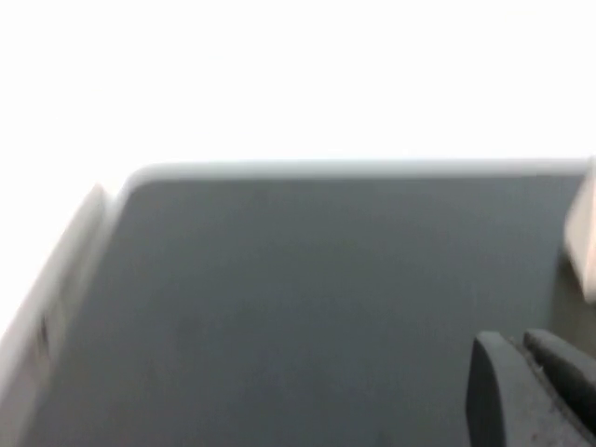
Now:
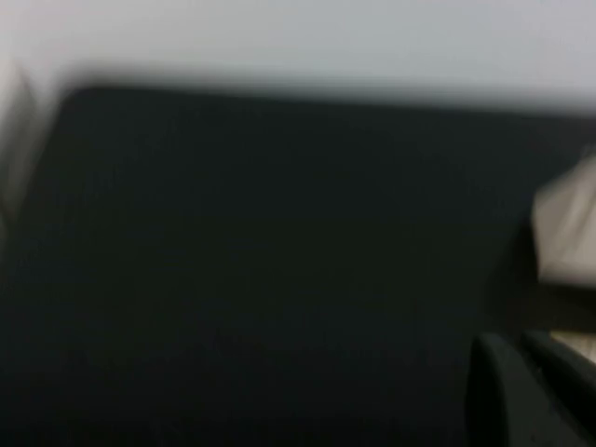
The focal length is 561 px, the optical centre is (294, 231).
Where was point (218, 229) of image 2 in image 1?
[269, 264]
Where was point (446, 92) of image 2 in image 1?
[467, 173]
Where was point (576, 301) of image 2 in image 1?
out of view
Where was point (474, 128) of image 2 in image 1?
[498, 195]
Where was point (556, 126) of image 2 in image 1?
[575, 191]
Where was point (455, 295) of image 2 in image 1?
[502, 305]
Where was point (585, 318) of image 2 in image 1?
out of view
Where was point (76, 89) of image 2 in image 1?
[145, 183]
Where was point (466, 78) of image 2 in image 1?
[483, 160]
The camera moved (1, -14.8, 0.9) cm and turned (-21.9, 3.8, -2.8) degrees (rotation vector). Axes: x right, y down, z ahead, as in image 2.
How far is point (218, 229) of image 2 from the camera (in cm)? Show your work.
Match in image 1: (269, 264)
Lens distortion: small
Without the rotation = (269, 264) rotated by (21.9, -3.8, 2.8) degrees = (233, 40)
Disparity in y = 40 − 229 = -189 px
Pixels from centre = 40 − 231 = -191 px
Depth = (focal length × move down − pixels from centre × move ahead) ÷ disparity = (561 × (-14.8) − (-191) × 0.9) ÷ (-189) = (-8302.8 − (-171.9)) ÷ (-189) = -8130.9 ÷ (-189) = 43.0 cm
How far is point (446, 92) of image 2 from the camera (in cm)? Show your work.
Match in image 1: (467, 173)
Lens distortion: small
Without the rotation = (467, 173) rotated by (21.9, -3.8, 2.8) degrees = (453, -52)
Disparity in y = -52 − 92 = -144 px
Pixels from centre = -52 − 231 = -283 px
Depth = (focal length × move down − pixels from centre × move ahead) ÷ disparity = (561 × (-14.8) − (-283) × 0.9) ÷ (-144) = (-8302.8 − (-254.7)) ÷ (-144) = -8048.1 ÷ (-144) = 55.9 cm
